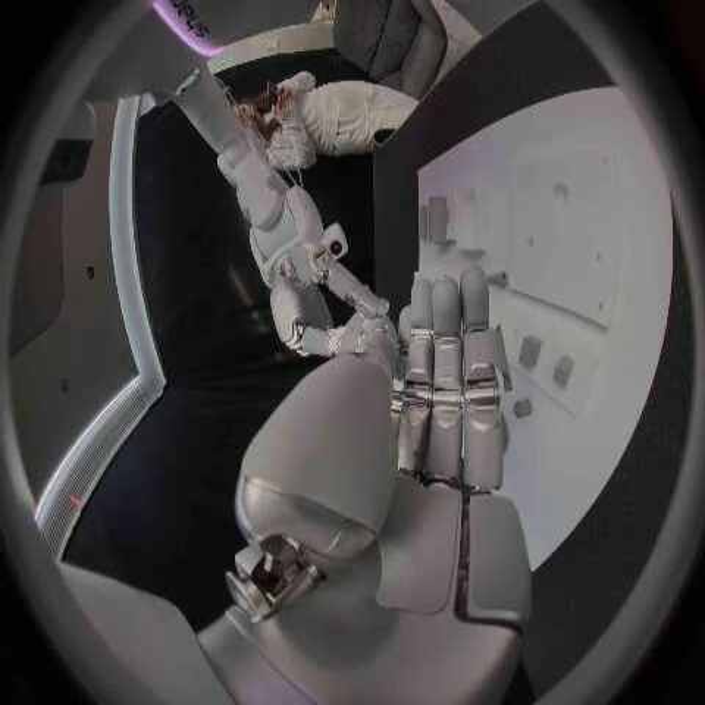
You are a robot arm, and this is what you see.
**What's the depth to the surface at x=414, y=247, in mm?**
393 mm

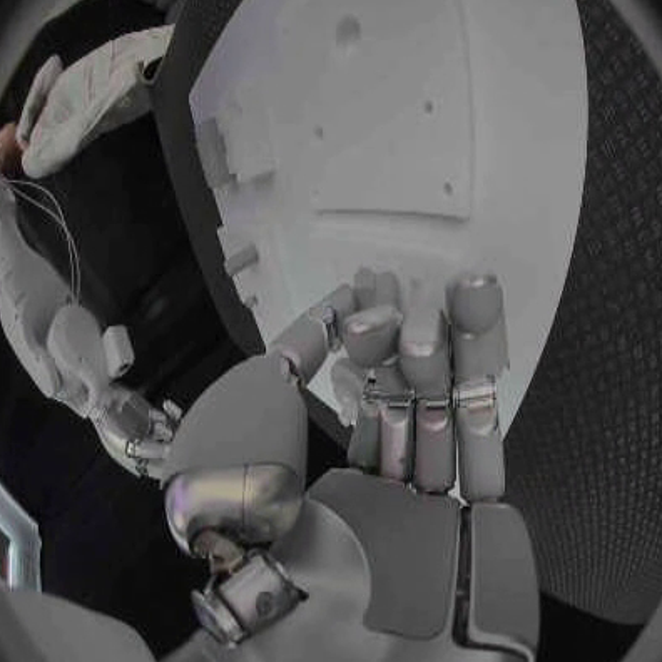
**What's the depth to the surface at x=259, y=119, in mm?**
150 mm

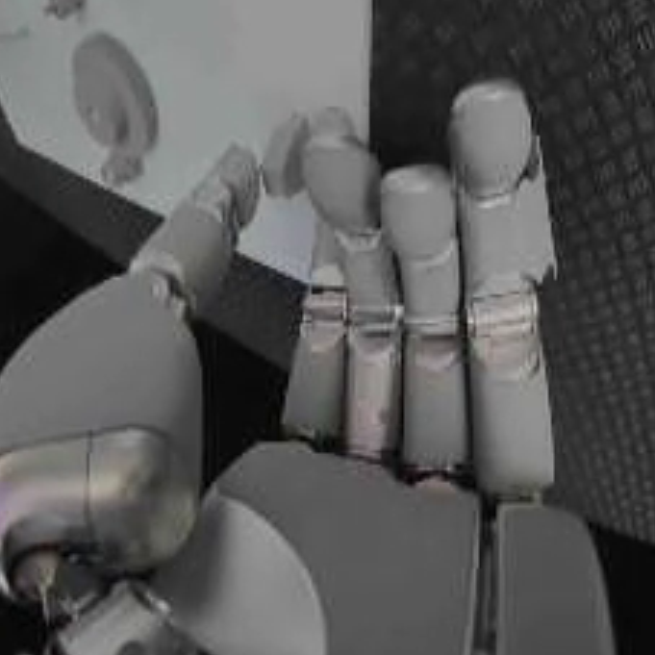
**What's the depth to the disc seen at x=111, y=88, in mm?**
162 mm

